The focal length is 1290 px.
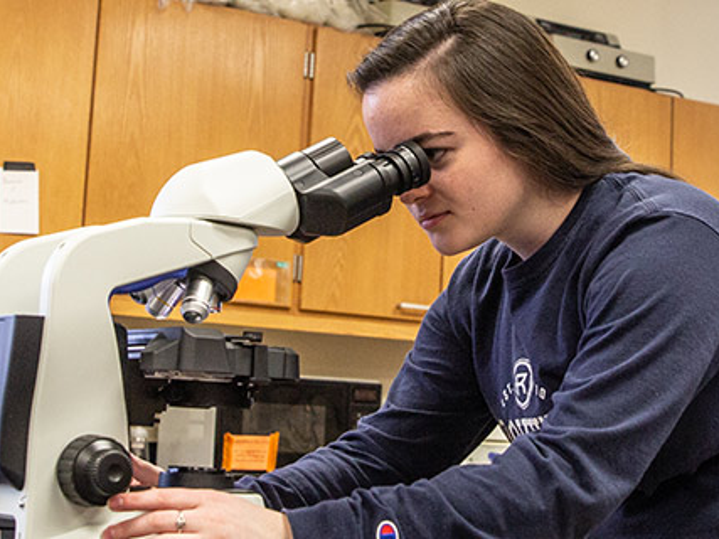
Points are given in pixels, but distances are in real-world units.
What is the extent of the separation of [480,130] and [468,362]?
32 centimetres

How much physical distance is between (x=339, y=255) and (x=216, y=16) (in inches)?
27.1

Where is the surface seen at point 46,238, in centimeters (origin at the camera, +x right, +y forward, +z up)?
(-24, 102, 2)

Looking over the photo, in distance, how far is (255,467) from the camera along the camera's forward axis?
10.4 feet

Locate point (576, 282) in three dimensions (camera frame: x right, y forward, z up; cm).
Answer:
(20, 117, -1)

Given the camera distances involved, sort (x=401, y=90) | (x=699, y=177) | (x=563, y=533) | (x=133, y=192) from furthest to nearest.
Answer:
1. (x=699, y=177)
2. (x=133, y=192)
3. (x=401, y=90)
4. (x=563, y=533)

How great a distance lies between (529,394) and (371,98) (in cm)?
32

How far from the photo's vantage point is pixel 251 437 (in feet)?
10.5

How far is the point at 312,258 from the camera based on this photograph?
335 cm

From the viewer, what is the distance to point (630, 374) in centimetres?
99

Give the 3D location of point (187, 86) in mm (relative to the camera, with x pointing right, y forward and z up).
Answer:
(-425, 3212, 453)

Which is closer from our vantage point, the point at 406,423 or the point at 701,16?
the point at 406,423

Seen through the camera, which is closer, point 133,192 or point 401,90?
point 401,90

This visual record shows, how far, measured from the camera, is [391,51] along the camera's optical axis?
4.02 ft

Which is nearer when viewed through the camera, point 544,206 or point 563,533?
point 563,533

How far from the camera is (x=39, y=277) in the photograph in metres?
0.97

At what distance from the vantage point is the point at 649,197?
1.13 m

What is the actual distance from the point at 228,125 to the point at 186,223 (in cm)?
227

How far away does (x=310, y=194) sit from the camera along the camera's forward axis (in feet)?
3.51

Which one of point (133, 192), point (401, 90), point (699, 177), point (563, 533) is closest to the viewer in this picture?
point (563, 533)

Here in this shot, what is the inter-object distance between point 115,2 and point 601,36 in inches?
59.4

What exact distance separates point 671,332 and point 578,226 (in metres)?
0.21

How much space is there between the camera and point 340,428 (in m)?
3.33
